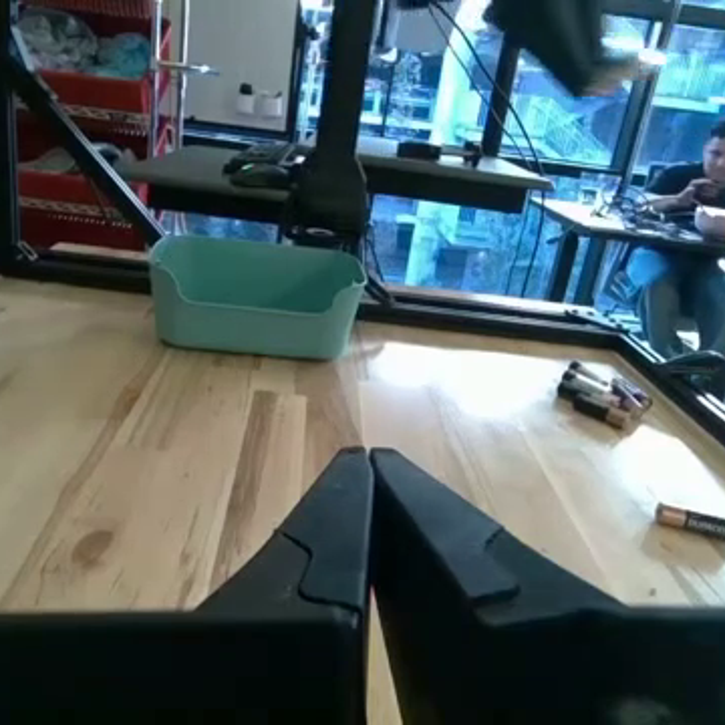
The arm's lateral step to align the jaws with the coppery-tipped battery at 723,530 is 25.6 cm to the right.
